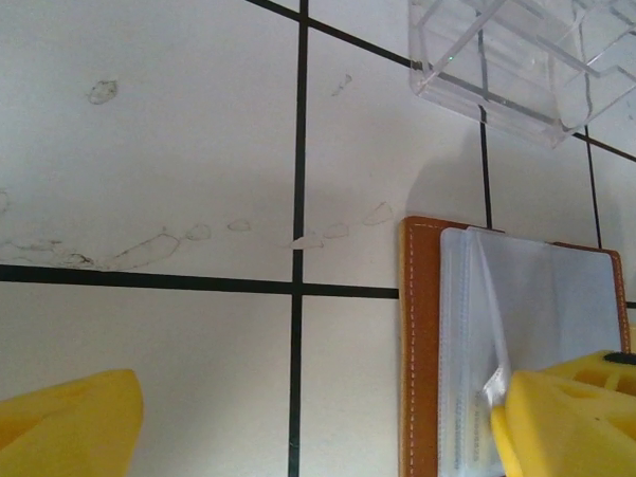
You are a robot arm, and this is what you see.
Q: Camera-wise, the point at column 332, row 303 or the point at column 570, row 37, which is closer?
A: The nearer to the camera, of the point at column 332, row 303 and the point at column 570, row 37, is the point at column 332, row 303.
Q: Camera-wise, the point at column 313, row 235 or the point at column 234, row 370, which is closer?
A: The nearer to the camera, of the point at column 313, row 235 and the point at column 234, row 370, is the point at column 234, row 370.
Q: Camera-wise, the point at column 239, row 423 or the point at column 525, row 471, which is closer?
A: The nearer to the camera, of the point at column 239, row 423 and the point at column 525, row 471, is the point at column 525, row 471.
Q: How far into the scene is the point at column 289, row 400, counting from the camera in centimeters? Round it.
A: Seen from the camera, the point at column 289, row 400 lies at a depth of 13 cm.
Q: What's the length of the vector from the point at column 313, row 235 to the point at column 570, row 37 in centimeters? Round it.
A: The real-world distance between the point at column 313, row 235 and the point at column 570, row 37 is approximately 24 cm.
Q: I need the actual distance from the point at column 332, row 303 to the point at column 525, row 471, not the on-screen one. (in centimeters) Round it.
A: A straight line from the point at column 332, row 303 to the point at column 525, row 471 would be 7 cm long.
